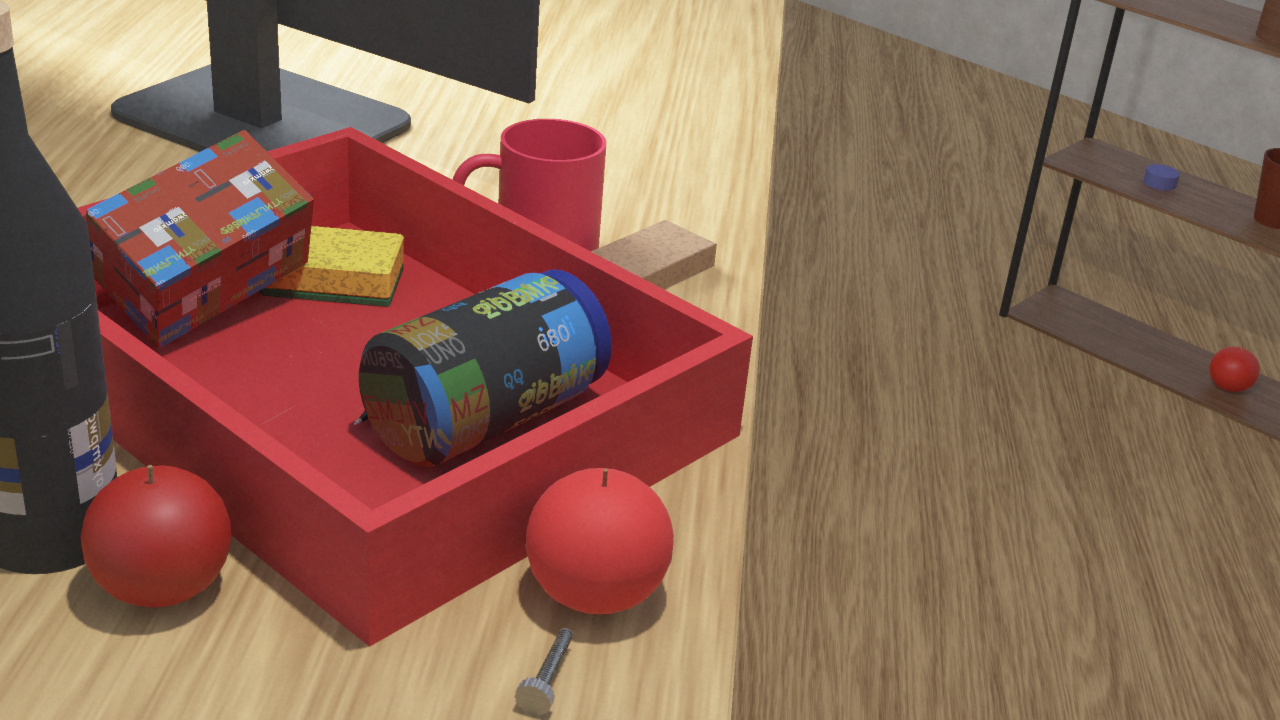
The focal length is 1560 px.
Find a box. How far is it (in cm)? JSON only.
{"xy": [661, 253], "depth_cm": 117.0}
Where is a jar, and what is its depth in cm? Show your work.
Location: (483, 365)
Endpoints: (369, 418), (600, 305)
Size in the image = sqrt((600 - 369)^2 + (418 - 305)^2) = 257 px
Actual size ≈ 16.0 cm
Depth = focal length * actual size / size in the image = 1560 * 16.0 / 257 = 97.1 cm
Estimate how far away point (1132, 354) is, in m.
2.608
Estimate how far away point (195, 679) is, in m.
0.781
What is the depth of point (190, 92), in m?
1.383
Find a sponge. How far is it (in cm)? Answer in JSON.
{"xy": [345, 268], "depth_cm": 108.9}
